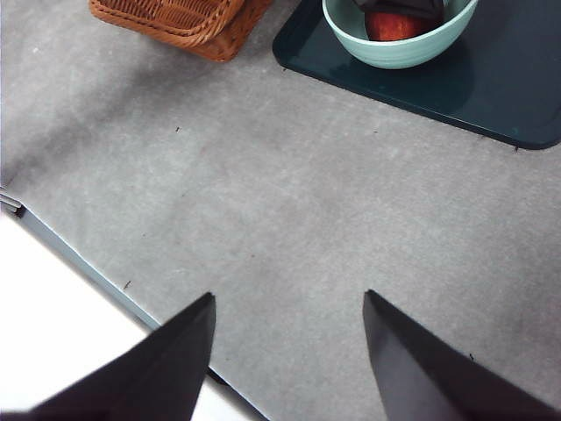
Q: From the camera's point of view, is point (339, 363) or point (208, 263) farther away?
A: I'd go with point (208, 263).
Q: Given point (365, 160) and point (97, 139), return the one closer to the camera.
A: I'd say point (365, 160).
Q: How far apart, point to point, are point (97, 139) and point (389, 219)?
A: Straight line: 32.4 cm.
